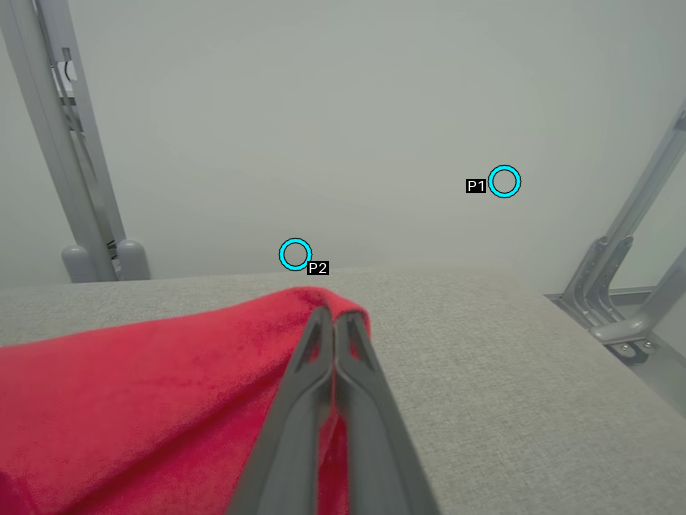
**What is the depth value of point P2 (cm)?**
63.4 centimetres.

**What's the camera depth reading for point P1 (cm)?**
64.9 centimetres.

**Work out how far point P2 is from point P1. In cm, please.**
39.1 centimetres.

